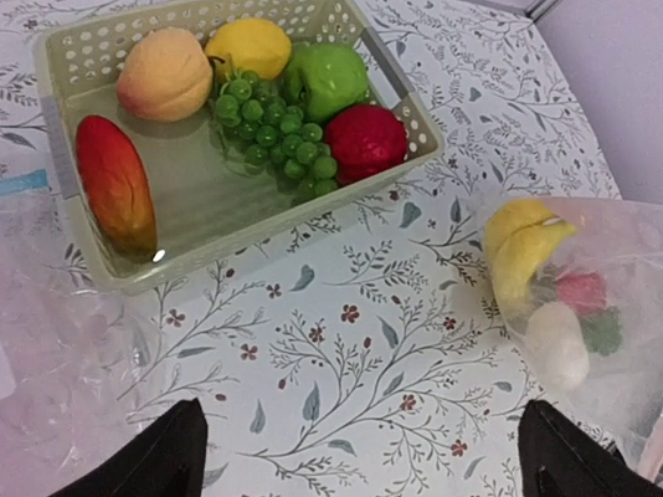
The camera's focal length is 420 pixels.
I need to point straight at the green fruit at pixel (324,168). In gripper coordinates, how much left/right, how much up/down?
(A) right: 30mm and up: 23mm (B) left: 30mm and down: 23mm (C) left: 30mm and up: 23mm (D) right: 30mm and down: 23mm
(B) left: 30mm and down: 23mm
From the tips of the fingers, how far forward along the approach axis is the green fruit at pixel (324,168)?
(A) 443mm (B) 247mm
(B) 247mm
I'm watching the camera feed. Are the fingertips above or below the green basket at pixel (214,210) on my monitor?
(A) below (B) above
(A) below
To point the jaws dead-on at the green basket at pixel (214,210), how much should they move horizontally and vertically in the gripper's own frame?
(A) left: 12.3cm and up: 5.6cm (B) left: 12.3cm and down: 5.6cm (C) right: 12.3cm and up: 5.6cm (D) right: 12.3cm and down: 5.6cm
(B) left: 12.3cm and down: 5.6cm
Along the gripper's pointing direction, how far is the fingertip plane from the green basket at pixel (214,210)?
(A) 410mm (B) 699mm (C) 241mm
(C) 241mm
